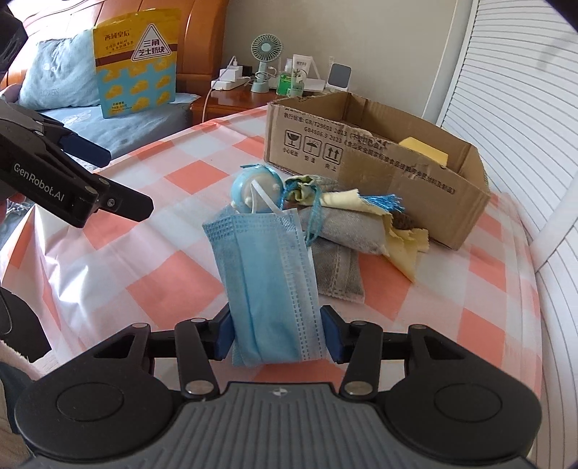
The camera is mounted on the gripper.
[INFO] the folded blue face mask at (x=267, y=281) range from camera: 0.125 metres.
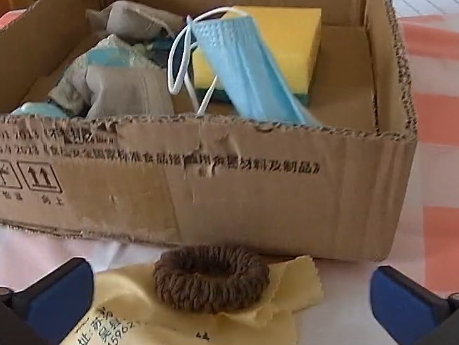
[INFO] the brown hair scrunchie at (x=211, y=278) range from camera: 0.186 metres.
